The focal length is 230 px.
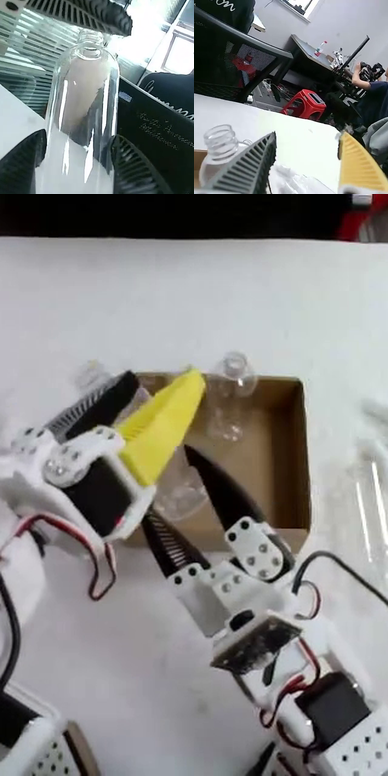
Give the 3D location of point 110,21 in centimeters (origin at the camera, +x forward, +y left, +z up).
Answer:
(12.6, -0.7, 4.0)

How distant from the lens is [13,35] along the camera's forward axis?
110.9 cm

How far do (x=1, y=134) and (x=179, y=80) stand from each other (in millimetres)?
637

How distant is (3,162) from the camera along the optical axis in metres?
0.099

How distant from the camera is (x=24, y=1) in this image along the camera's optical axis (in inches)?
4.21

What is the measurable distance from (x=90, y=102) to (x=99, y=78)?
0.016m

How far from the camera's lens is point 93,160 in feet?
0.422

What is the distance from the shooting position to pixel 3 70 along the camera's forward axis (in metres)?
1.160

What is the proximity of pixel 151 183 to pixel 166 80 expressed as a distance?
2.646ft

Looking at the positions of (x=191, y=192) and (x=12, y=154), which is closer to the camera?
(x=12, y=154)

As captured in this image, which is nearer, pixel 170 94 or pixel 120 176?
pixel 120 176

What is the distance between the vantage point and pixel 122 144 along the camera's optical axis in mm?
121

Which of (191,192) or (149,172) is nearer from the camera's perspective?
(149,172)

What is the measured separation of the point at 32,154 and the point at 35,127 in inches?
18.05

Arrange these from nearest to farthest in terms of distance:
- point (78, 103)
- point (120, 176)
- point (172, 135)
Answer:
point (120, 176)
point (78, 103)
point (172, 135)

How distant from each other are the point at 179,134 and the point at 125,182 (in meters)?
0.565

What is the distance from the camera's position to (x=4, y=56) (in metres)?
1.139

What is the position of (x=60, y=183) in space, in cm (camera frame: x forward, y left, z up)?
(12.1, 1.9, -4.6)

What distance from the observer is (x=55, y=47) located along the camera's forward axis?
4.490ft

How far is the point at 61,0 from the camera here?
0.121 m

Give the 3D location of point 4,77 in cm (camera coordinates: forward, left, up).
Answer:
(120.9, 48.9, 10.1)

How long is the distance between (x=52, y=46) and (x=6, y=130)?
0.957 m

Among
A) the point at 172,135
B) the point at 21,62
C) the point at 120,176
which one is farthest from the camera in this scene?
the point at 21,62
